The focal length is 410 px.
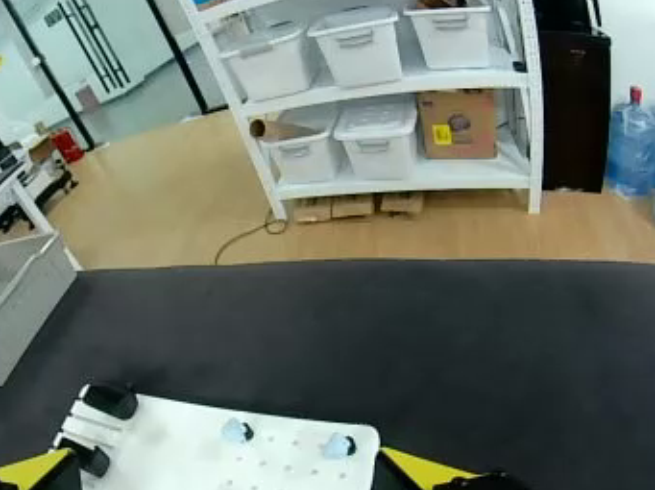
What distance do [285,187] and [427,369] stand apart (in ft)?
5.142

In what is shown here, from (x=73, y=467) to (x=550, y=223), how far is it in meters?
1.733

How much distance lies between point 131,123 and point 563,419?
14.460 ft

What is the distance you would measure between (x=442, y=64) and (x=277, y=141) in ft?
2.390

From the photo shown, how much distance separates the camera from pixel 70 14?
114.45 inches

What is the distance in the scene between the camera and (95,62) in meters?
3.304

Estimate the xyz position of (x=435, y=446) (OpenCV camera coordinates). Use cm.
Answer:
(8.0, 13.2, 24.8)

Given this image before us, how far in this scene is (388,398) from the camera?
28.5 cm

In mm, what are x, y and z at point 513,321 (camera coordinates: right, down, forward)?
(159, 57, 313)

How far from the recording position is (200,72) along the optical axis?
3.389m

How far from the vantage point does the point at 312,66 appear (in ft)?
4.842

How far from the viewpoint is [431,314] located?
33.8 centimetres

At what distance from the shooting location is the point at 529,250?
1414mm

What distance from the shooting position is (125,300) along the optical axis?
0.455m

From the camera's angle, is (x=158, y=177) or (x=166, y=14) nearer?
(x=158, y=177)

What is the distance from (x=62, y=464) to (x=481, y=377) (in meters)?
0.280

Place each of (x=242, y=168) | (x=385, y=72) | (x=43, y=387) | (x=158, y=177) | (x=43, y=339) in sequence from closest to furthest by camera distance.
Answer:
(x=43, y=387) → (x=43, y=339) → (x=385, y=72) → (x=242, y=168) → (x=158, y=177)

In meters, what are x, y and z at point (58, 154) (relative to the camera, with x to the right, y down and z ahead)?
(-2.792, -1.102, 3.620)

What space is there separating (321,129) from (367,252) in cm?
53.5

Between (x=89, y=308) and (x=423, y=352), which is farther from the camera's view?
(x=89, y=308)

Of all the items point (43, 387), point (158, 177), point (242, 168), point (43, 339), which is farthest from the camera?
point (158, 177)

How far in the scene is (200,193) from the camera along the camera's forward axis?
7.747 feet

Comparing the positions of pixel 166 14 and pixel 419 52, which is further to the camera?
pixel 166 14
